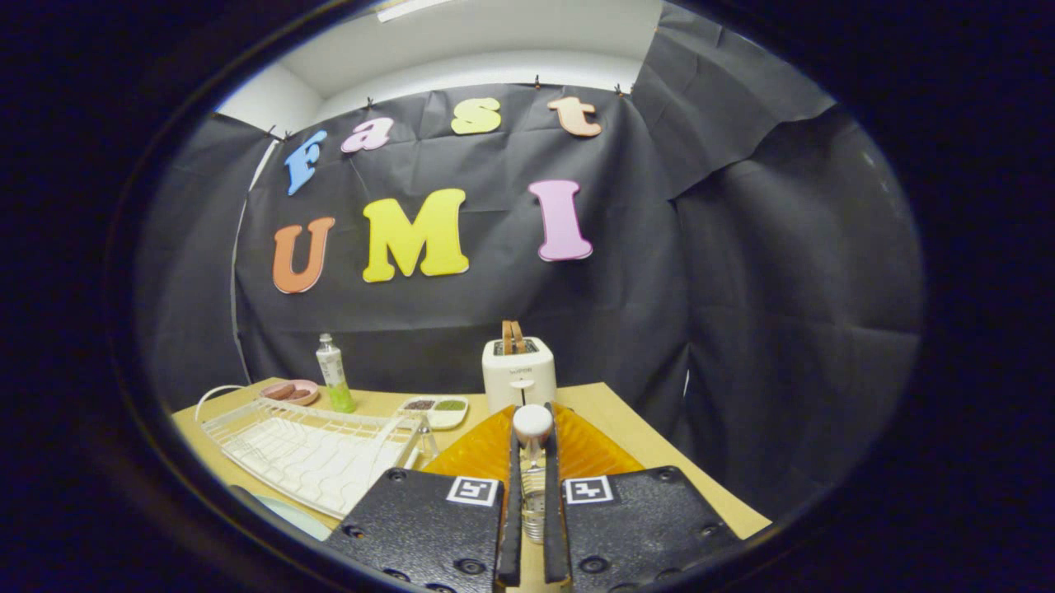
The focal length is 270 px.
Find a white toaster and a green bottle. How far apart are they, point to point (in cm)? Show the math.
White toaster: at (518, 373), depth ≈ 38.7 cm
Green bottle: at (327, 352), depth ≈ 44.8 cm
Offset across the image ≈ 44.0 cm
Depth offset = 44.8 - 38.7 = 6.1 cm
Total distance = √(offset across the image² + depth offset²) = √(44.0² + 6.1²) = 44.4 cm
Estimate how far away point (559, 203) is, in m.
0.774
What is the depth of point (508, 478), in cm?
7.4
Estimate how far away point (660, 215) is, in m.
0.784
